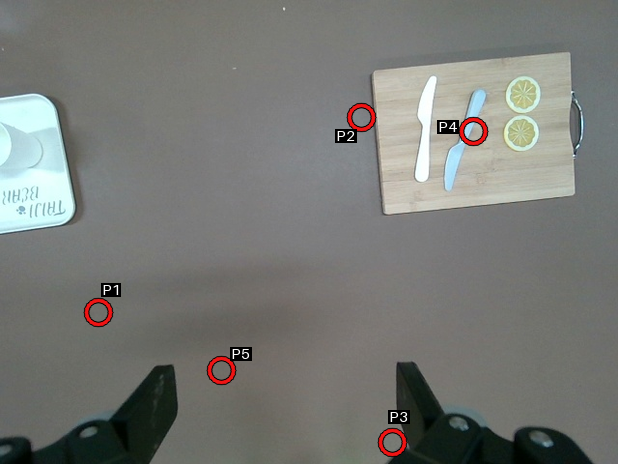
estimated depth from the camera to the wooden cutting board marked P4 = 626 mm
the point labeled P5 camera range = 667 mm
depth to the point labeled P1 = 656 mm
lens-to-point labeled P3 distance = 681 mm
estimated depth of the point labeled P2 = 630 mm
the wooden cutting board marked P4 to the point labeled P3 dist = 571 mm
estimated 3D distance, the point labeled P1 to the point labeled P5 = 240 mm
